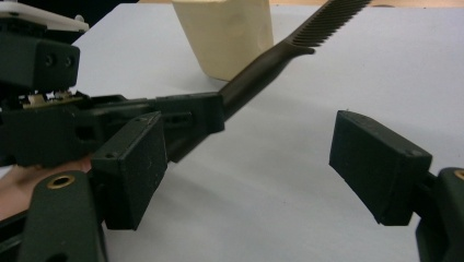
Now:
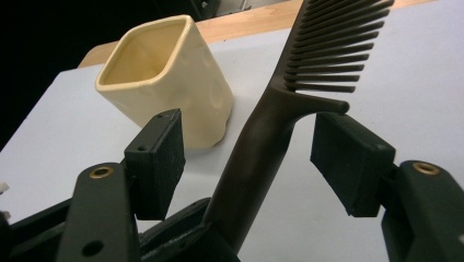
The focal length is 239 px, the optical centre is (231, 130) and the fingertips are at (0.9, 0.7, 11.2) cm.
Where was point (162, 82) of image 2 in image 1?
[228, 2]
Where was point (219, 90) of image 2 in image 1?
[265, 34]
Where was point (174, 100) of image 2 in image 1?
[230, 26]
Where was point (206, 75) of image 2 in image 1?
[260, 17]
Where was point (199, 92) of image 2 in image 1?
[252, 26]
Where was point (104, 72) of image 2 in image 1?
out of view
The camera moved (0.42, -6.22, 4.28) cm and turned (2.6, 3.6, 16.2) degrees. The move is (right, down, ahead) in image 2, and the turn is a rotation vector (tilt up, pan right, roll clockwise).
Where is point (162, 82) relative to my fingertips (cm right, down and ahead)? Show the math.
Match in image 1: (228, 2)
Lens distortion: small
Corrected for the turn = (228, 2) rotated by (-2.6, -3.6, -16.2) degrees = (180, 22)
Disparity in y = 22 - 82 = -60 px
Pixels from centre = 22 - 130 = -108 px
Depth = (focal length * move down - pixels from centre * move ahead) / disparity = (239 * (-6.22) - (-108) * 4.28) / (-60) = (-1486.58 - (-462.24)) / (-60) = -1024.34 / (-60) = 17.1 cm
Right of the camera = (x - centre x) * depth / focal length = (162 - 231) * 17.1 / 239 = -4.9 cm
Down from the camera = (y - centre y) * depth / focal length = (82 - 130) * 17.1 / 239 = -3.4 cm
From the fingertips = (right, down, depth) - fingertips = (-4.9, -3.4, 17.1) - (0.9, 0.7, 11.2) = (-5.8, -4.1, 5.9) cm
Would the fingertips close on that exact spot? no
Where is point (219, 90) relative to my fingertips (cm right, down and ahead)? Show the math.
Match in image 1: (265, 34)
Lens distortion: small
Corrected for the turn = (265, 34) rotated by (-2.6, -3.6, -16.2) degrees = (224, 43)
Disparity in y = 43 - 90 = -47 px
Pixels from centre = 43 - 130 = -87 px
Depth = (focal length * move down - pixels from centre * move ahead) / disparity = (239 * (-6.22) - (-87) * 4.28) / (-47) = (-1486.58 - (-372.36)) / (-47) = -1114.22 / (-47) = 23.7 cm
Right of the camera = (x - centre x) * depth / focal length = (219 - 231) * 23.7 / 239 = -1.2 cm
Down from the camera = (y - centre y) * depth / focal length = (90 - 130) * 23.7 / 239 = -4.0 cm
From the fingertips = (right, down, depth) - fingertips = (-1.2, -4.0, 23.7) - (0.9, 0.7, 11.2) = (-2.1, -4.7, 12.5) cm
Would the fingertips close on that exact spot? no
